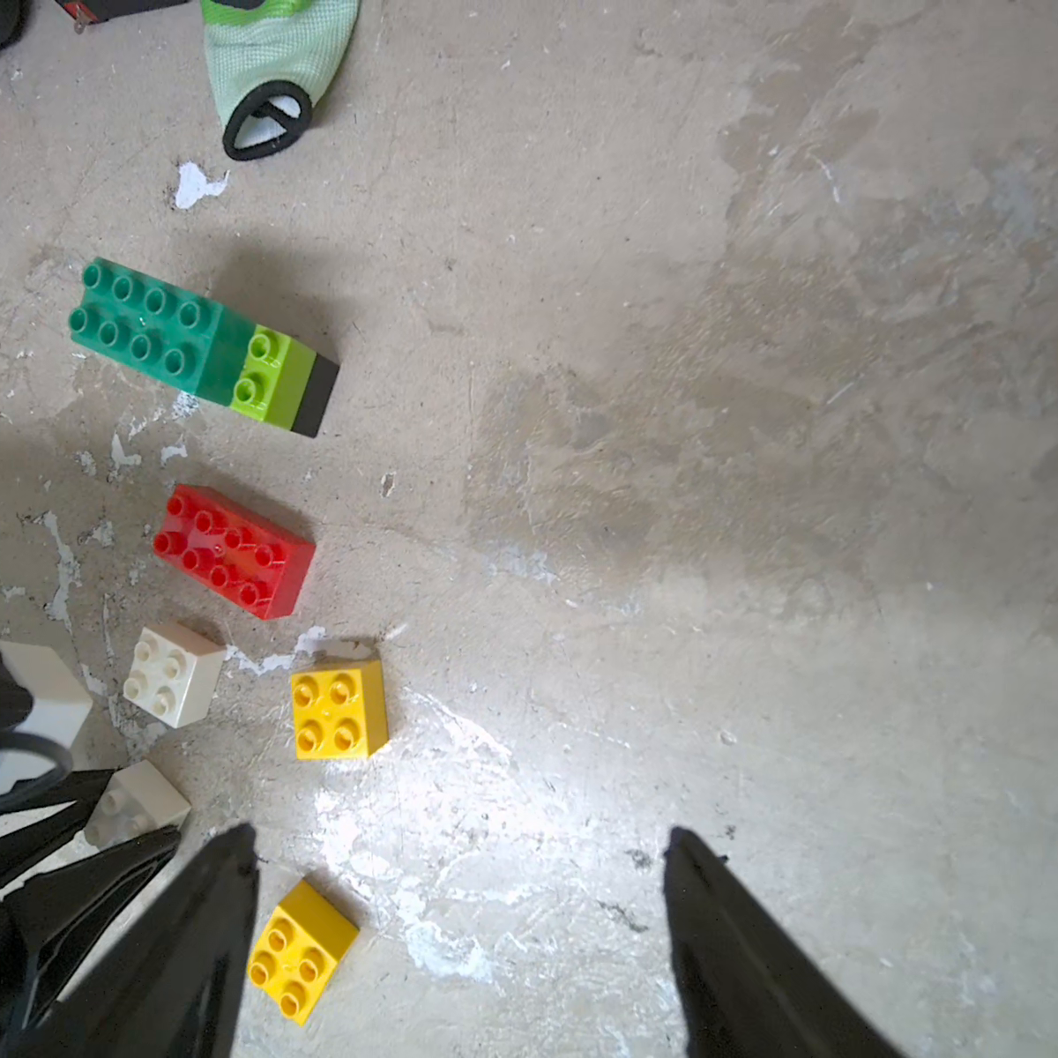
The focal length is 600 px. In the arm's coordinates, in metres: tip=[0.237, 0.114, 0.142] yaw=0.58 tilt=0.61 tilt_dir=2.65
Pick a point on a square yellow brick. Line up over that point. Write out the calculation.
Square yellow brick: at (308, 938)
Spot straight below the gripper: (564, 696)
Gap right in the picture ≈ -0.097 m
Gap up in the picture ≈ -0.092 m
Picture right, in the arm's axes = (cos(yaw), sin(yaw)) = (cos(0.58), sin(0.58)) = (0.836, 0.548)
Picture up, in the arm's axes = (-sin(yaw), cos(yaw)) = (-0.548, 0.836)
Move = gap right * picture right + gap up * picture up = -0.097 * (0.836, 0.548) + (-0.092) * (-0.548, 0.836) = (-0.031, -0.130) m
Target = tip + move = (0.237, 0.114) + (-0.031, -0.130) = (0.206, -0.016) m
Distance to move = sqrt((-0.031)^2 + (-0.130)^2) = 0.134 m
Lined up before the move (within 0.02 m)? 0.134 >= 0.02, so no
